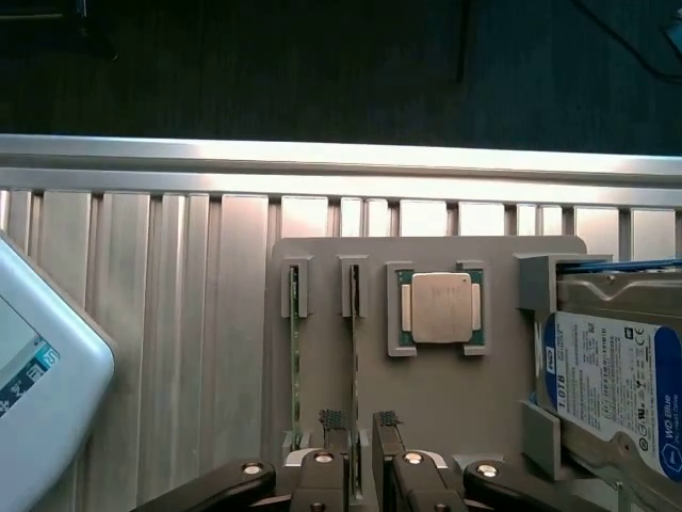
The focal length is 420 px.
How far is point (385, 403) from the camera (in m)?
0.269
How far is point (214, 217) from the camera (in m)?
0.284
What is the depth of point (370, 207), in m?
0.284
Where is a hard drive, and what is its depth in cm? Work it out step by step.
Location: (610, 376)
Edges: (609, 270), (609, 482)
Apparent span = 482 - 270 = 212 px
Actual span ≈ 10.0 cm
Distance = focal length * actual span / apparent span = 420 * 10.0 / 212 = 19.8 cm
